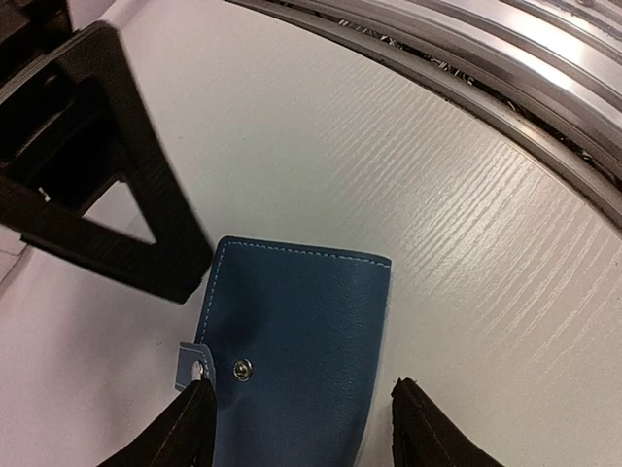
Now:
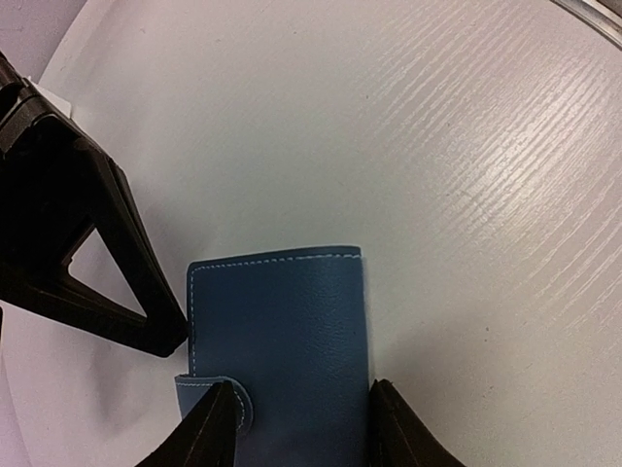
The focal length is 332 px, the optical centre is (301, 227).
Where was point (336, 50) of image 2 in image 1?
[280, 160]
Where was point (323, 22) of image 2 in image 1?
[270, 133]
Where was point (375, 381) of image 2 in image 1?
on the gripper
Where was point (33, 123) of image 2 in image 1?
moved
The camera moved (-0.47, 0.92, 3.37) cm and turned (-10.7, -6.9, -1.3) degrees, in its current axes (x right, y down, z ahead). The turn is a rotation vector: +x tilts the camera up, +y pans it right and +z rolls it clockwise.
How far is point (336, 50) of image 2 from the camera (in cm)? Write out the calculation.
Same point in image 1: (280, 160)
Lens distortion: too large to triangulate
Depth by eye ≈ 12.4 cm
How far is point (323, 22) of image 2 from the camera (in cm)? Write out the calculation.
Same point in image 1: (270, 133)
Lens distortion: too large to triangulate
Depth by eye ≈ 13.0 cm
